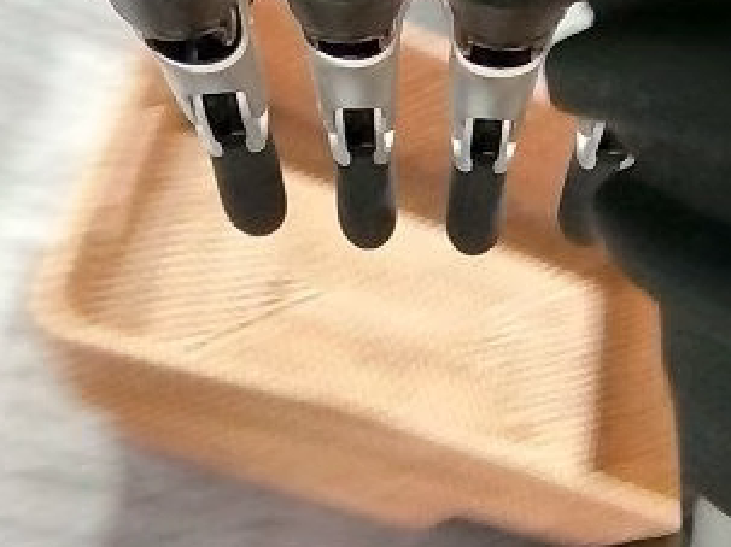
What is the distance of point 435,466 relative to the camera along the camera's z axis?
15.99 inches

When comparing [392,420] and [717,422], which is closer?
[717,422]

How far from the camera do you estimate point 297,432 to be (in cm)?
40.5

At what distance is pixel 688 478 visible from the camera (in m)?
0.068

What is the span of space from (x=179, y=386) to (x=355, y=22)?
10.93 inches

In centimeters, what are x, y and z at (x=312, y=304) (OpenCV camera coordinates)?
(-3.5, 2.3, 51.0)

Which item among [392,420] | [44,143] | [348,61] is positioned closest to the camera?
[348,61]

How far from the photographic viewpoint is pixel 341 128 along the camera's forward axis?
0.166 meters

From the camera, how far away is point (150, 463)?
0.544 m

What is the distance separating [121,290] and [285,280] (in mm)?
104

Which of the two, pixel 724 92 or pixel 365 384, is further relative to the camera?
pixel 365 384

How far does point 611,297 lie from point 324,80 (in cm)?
46.3

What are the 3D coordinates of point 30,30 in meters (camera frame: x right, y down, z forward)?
(-0.283, -0.202, 0.699)

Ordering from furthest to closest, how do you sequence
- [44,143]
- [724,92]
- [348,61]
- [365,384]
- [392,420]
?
1. [44,143]
2. [365,384]
3. [392,420]
4. [348,61]
5. [724,92]

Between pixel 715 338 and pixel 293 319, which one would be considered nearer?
pixel 715 338

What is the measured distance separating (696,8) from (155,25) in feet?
0.278

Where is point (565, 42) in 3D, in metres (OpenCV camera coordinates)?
(0.018, -0.020, 0.068)

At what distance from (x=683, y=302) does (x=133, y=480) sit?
1.755 ft

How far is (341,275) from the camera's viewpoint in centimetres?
52.7

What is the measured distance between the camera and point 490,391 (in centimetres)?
50.9

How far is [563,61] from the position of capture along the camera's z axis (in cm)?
6.8

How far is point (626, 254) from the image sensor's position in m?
0.065
